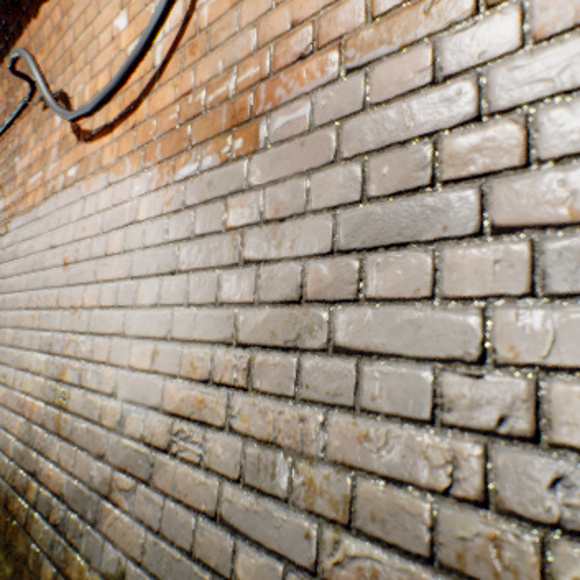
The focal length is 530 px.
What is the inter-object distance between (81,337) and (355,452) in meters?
1.38

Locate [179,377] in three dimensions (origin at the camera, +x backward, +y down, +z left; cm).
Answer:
(-140, 22, 29)

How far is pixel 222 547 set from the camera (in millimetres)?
1169

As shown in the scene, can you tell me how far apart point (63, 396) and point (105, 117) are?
43.6 inches

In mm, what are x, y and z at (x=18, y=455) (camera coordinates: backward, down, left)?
(-2322, 684, 1149)

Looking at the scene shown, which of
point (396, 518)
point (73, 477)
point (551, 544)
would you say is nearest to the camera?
point (551, 544)

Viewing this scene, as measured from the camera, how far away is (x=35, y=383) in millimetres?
2312

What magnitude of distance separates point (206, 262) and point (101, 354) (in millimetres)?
677

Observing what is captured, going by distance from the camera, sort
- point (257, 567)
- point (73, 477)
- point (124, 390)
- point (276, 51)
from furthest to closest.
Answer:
point (73, 477) → point (124, 390) → point (276, 51) → point (257, 567)

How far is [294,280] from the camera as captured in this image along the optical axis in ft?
3.58

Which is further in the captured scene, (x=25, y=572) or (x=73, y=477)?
(x=25, y=572)

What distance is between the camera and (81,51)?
2381mm

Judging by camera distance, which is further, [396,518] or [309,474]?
[309,474]

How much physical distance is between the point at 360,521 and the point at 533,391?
0.37m

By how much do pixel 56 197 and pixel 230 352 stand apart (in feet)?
5.56

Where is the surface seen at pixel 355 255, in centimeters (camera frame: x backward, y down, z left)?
(-97, -7, -12)

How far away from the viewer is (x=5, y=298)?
296 centimetres

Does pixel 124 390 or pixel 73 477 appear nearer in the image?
pixel 124 390

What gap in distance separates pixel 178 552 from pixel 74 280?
1.22 meters

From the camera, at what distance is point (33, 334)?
2450mm

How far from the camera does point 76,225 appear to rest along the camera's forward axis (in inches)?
86.8

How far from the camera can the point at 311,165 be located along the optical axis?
1088 mm

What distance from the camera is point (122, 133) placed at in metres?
1.93
